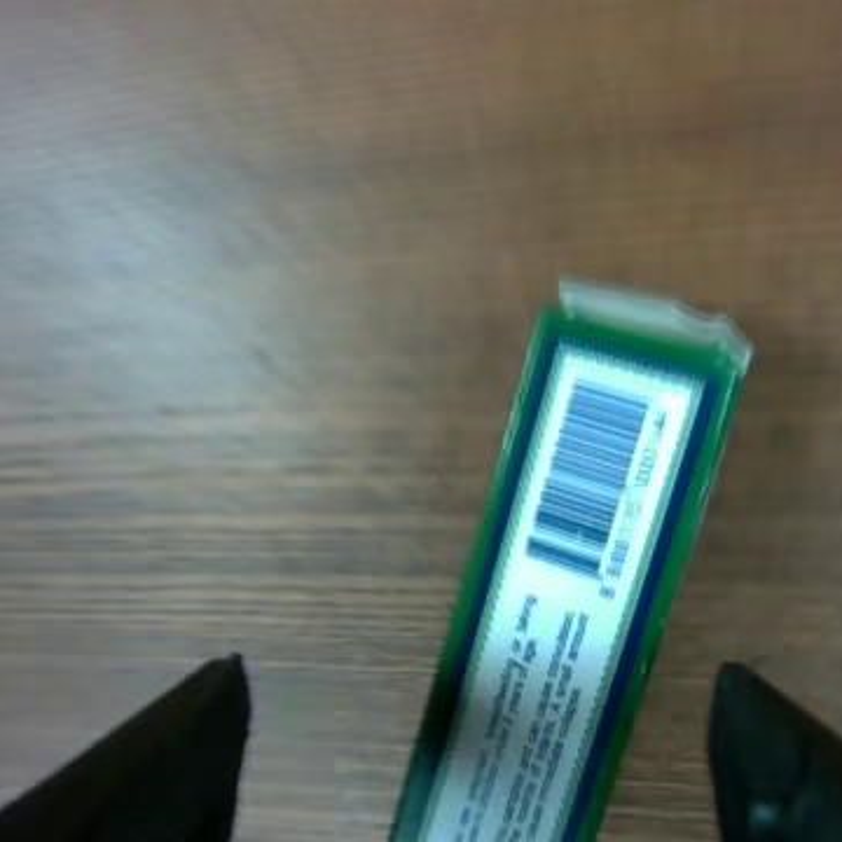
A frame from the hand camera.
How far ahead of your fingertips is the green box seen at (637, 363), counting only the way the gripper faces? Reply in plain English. Ignoring sideways offset, the green box seen at (637, 363) is ahead of the fingertips along the gripper's pointing direction by 0.6 inches.
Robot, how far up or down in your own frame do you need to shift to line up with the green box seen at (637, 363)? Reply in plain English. On the wrist cam picture, the green box seen at (637, 363) is away from where the fingers aim, vertically, by 1.5 inches up.
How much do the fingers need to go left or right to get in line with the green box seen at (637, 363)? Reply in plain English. Compared with the fingertips, the green box seen at (637, 363) sits off to the side by 0.8 inches to the right.
